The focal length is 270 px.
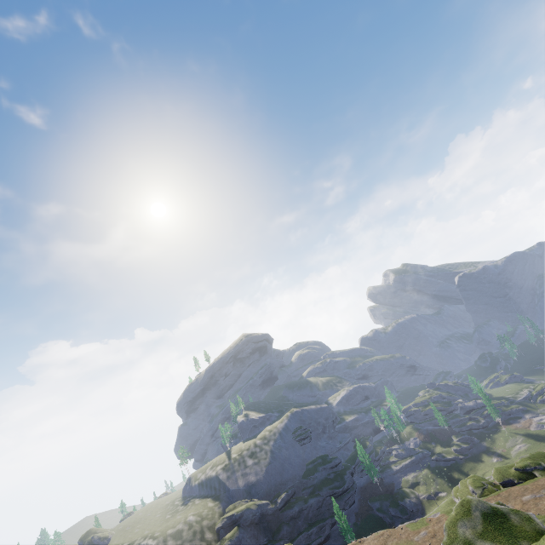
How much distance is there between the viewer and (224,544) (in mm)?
68688

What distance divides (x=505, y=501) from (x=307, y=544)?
194ft

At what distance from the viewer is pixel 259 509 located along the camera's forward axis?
7706cm

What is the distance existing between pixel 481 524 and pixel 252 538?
68205mm

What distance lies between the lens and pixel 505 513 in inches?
1124

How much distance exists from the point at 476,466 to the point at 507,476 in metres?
49.0

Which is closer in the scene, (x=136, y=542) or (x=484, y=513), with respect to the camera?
(x=484, y=513)

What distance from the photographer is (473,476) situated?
47.4m

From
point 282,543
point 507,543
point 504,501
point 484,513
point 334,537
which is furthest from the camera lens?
point 334,537

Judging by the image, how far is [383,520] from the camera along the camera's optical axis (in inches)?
3140

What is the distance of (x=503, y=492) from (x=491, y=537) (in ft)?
66.5

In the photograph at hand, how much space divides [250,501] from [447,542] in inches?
2703

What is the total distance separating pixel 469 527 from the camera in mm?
28719

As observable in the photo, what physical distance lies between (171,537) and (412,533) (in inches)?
2754

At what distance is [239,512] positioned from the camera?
2982 inches

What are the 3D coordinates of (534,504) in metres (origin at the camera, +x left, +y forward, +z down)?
(-35.40, 36.84, 31.37)

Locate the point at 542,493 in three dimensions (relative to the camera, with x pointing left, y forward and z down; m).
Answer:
(-37.58, 37.88, 30.71)

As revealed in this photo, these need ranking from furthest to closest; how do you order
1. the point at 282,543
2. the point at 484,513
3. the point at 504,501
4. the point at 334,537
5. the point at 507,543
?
the point at 334,537 > the point at 282,543 > the point at 504,501 > the point at 484,513 > the point at 507,543

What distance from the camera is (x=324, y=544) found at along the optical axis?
77.2 meters

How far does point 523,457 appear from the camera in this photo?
4531cm

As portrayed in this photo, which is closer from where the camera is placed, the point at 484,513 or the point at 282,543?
the point at 484,513

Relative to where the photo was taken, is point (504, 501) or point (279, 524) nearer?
point (504, 501)

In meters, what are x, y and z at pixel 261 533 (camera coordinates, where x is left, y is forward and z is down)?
(3.15, 74.56, 71.42)
